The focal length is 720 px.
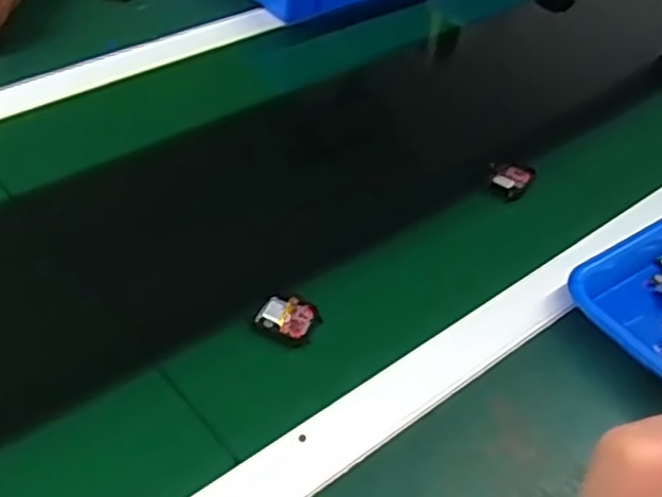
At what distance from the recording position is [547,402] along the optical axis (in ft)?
1.587

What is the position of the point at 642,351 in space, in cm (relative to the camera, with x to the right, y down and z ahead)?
(21.1, 7.1, 49.9)

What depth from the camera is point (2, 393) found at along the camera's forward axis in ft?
3.158

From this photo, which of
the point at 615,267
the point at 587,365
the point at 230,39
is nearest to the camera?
the point at 587,365

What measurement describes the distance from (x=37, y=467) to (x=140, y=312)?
1.492ft

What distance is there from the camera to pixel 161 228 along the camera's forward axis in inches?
34.12

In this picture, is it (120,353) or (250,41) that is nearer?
(250,41)

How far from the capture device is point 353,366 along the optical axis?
48.7cm

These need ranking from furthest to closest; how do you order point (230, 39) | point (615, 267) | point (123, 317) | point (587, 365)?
point (123, 317) → point (230, 39) → point (615, 267) → point (587, 365)

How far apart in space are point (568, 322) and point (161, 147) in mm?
506

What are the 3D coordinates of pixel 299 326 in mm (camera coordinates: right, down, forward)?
(-23, 55, 501)

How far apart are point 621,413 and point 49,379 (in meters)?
0.750

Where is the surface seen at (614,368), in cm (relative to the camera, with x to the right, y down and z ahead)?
(19.7, 8.4, 50.7)

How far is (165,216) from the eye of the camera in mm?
863

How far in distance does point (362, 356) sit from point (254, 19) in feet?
1.497

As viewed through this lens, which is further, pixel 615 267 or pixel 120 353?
pixel 120 353

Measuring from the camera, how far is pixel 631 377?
502 millimetres

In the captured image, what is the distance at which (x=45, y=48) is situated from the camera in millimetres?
730

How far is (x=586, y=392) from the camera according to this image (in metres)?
0.493

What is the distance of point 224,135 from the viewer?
83.5cm

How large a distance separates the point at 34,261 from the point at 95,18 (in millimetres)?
311

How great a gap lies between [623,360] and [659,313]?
6.7 cm

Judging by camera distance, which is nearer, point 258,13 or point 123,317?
point 258,13
